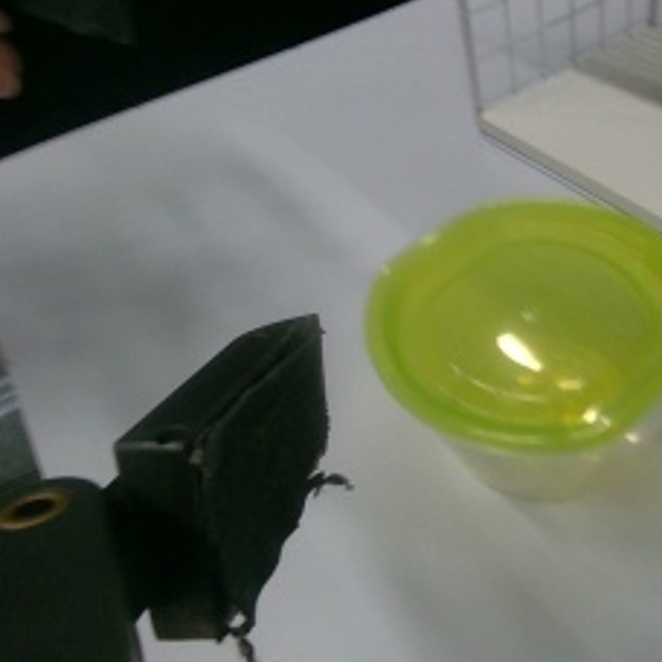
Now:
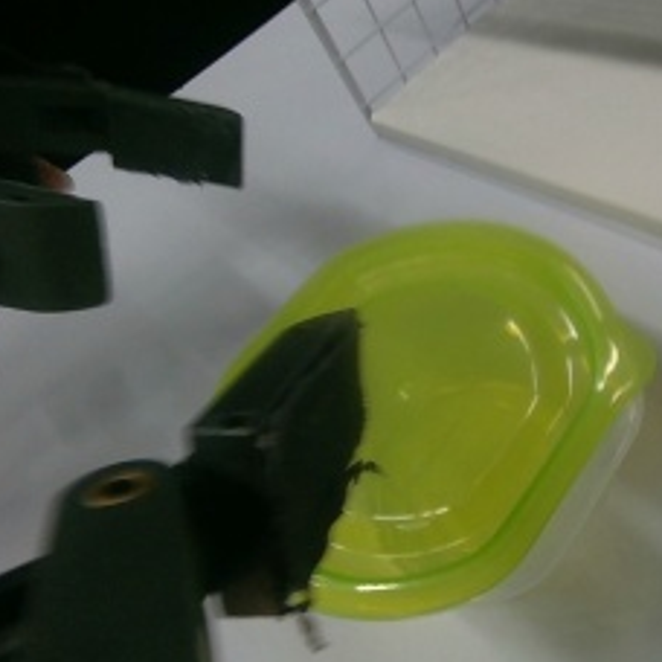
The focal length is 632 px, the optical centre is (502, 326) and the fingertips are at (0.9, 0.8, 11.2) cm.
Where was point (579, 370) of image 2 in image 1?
out of view
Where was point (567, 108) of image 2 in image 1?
[654, 148]
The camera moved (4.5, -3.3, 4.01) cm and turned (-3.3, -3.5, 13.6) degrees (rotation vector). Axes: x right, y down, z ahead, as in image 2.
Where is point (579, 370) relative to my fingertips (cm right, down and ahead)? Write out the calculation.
Match in image 1: out of view, so can't triangulate
Depth by eye ≈ 14.2 cm
Right of the camera = (x − centre x) × depth / focal length = (579 − 502) × 14.2 / 632 = 1.7 cm
Down from the camera = (y − centre y) × depth / focal length = (370 − 326) × 14.2 / 632 = 1.0 cm
From the fingertips = (right, down, depth) − fingertips = (1.7, 1.0, 14.2) − (0.9, 0.8, 11.2) = (0.8, 0.2, 3.0) cm
Would closing now pinch that exact spot? no
